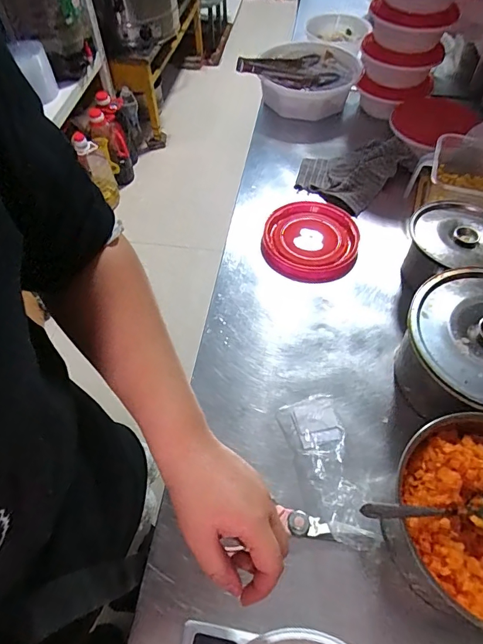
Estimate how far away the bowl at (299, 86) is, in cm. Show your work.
Opposite edges: (236, 64), (358, 81)
Real span ≈ 28.2 cm
Span in pixels = √((358 − 236)² + (81 − 64)²) = 123 px
Focal length ≈ 420 px
Distance = focal length × real span ÷ span in pixels = 420 × 28.2 ÷ 123 = 96.3 cm
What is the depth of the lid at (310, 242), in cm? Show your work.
Opposite edges: (260, 242), (359, 241)
Real span ≈ 16.5 cm
Span in pixels = √((359 − 260)² + (242 − 241)²) = 99 px
Distance = focal length × real span ÷ span in pixels = 420 × 16.5 ÷ 99 = 70.0 cm
